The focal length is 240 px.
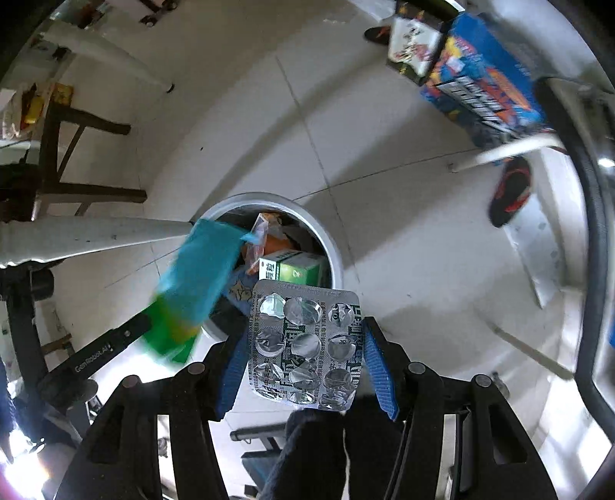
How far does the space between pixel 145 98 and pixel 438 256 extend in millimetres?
1161

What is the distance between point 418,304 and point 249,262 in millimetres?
421

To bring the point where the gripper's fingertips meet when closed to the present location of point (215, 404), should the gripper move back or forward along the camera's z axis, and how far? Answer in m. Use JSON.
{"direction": "back", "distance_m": 0.068}

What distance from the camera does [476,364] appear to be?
1.716 ft

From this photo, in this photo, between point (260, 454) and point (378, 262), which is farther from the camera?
point (260, 454)

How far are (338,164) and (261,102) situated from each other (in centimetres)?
28.9

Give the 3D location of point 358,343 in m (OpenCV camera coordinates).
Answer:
(0.026, 0.041, 0.114)

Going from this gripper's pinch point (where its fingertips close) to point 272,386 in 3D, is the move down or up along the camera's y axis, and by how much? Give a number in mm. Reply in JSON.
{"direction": "down", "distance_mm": 29}

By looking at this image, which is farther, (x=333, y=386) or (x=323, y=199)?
(x=323, y=199)

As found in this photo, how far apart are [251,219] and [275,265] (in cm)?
11.4

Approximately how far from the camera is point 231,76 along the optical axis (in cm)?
53.6

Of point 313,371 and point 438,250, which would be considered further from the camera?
point 438,250

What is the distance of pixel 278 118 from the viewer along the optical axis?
535 mm

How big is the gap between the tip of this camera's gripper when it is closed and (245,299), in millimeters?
284

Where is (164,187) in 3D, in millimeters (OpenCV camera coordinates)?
(-449, -239, 623)

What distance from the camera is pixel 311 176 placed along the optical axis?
0.544 metres

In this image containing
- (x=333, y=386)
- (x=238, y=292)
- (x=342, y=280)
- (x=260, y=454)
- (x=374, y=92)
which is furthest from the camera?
(x=260, y=454)

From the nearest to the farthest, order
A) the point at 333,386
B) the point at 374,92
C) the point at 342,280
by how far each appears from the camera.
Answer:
the point at 333,386 → the point at 342,280 → the point at 374,92

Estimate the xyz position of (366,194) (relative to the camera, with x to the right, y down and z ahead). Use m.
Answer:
(0.139, -0.162, 0.526)

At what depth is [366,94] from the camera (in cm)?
48.6

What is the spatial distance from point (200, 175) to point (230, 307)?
41.6 centimetres

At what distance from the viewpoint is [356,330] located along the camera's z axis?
0.377ft

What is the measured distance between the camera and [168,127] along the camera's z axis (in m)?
0.596

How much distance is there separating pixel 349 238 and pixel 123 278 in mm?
827

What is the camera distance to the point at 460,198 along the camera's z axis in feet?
1.584

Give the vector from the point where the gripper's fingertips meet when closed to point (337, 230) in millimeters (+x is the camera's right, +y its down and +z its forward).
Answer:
(72, -113, 421)

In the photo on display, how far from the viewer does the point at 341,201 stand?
54.0 centimetres
